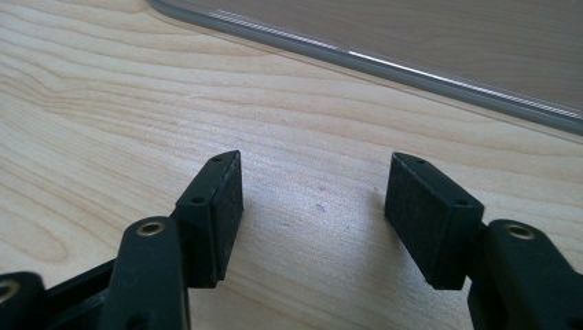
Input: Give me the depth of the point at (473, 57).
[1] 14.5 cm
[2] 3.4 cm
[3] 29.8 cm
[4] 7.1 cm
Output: [1] 14.5 cm
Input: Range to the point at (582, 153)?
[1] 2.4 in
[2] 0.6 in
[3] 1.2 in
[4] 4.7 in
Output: [4] 4.7 in
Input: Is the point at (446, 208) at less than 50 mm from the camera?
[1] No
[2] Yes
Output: [1] No
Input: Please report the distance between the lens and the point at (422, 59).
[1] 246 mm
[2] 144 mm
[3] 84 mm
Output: [2] 144 mm
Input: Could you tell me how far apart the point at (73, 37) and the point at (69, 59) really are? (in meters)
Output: 0.017 m.
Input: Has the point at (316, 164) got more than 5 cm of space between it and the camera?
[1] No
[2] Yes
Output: [2] Yes
